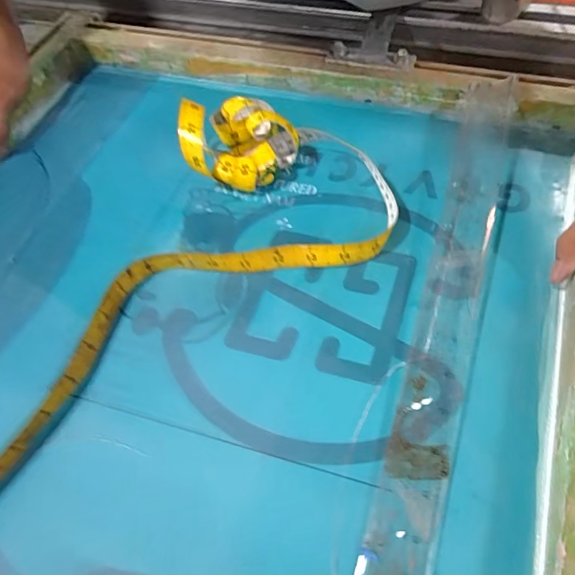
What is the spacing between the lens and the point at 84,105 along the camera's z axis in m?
0.478

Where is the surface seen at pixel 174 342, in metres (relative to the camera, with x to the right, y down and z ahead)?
(-0.077, 0.041, 0.307)

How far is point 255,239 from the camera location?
349 millimetres

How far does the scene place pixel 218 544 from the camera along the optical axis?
22.9 cm

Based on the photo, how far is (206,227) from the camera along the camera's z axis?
365 millimetres

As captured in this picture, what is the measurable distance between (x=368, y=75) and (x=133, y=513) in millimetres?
397

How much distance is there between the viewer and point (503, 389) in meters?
0.248

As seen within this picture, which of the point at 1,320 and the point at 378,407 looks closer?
the point at 378,407

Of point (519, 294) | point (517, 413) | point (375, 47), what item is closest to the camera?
point (517, 413)

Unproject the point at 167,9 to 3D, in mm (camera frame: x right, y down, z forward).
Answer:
(-130, -311, 553)

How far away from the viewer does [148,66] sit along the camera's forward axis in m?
0.494

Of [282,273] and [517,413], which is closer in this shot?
[517,413]

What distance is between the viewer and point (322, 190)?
0.369 m

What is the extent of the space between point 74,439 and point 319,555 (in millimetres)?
169

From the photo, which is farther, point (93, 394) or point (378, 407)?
point (93, 394)

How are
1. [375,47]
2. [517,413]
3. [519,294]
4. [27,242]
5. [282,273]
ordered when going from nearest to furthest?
[517,413], [519,294], [282,273], [27,242], [375,47]

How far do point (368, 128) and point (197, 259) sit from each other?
0.696 ft

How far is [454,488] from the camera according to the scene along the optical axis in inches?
8.65

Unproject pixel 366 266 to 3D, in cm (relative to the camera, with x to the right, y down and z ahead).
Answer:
(6.1, -1.4, 31.8)

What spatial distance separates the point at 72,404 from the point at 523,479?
286 millimetres

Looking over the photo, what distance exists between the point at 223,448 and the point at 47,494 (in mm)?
103

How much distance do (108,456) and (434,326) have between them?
0.224 m

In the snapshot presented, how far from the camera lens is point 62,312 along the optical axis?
13.32 inches
